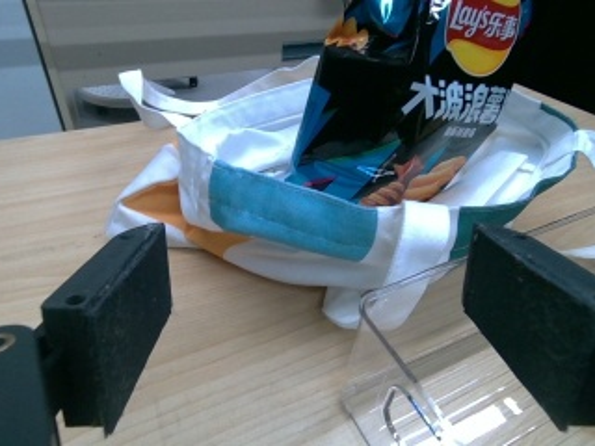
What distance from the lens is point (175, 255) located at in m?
0.30

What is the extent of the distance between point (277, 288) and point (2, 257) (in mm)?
207

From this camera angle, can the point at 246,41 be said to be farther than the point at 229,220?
Yes

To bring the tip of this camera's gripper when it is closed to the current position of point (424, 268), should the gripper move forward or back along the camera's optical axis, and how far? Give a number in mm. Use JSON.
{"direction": "forward", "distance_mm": 86}

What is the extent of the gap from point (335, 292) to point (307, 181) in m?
0.07

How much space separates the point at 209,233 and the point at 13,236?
16.6cm

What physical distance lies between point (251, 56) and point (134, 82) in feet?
3.97

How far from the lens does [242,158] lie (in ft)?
1.18

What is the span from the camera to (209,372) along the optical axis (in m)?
0.23

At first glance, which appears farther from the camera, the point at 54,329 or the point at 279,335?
the point at 279,335

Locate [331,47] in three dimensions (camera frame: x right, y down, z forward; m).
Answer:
(0.020, -0.104, 0.240)

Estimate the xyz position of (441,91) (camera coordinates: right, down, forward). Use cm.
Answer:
(7.8, -7.1, 22.3)

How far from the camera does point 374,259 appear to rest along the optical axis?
0.22 meters

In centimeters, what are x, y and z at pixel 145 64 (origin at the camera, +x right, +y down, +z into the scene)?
(-50.8, -53.2, 132.0)

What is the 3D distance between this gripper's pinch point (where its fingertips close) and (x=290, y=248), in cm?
13.1

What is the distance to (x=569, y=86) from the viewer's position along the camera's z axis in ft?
4.07

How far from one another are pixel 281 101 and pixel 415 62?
0.19 metres

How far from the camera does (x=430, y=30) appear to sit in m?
0.21

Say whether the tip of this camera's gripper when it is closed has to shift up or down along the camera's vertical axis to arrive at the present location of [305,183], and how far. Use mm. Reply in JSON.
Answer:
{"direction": "up", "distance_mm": 33}

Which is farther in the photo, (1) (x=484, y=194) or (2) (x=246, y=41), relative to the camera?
(2) (x=246, y=41)

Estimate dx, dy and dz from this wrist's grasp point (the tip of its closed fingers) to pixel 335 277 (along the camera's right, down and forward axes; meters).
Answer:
(0.019, 0.026, 0.134)

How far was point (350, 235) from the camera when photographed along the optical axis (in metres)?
0.21

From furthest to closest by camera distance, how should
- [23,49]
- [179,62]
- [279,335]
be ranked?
[179,62] > [23,49] > [279,335]

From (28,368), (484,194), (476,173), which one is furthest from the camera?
(476,173)

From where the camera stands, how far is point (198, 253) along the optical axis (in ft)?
1.01

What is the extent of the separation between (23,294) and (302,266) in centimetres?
19.1

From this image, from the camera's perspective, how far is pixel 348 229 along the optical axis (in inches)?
8.30
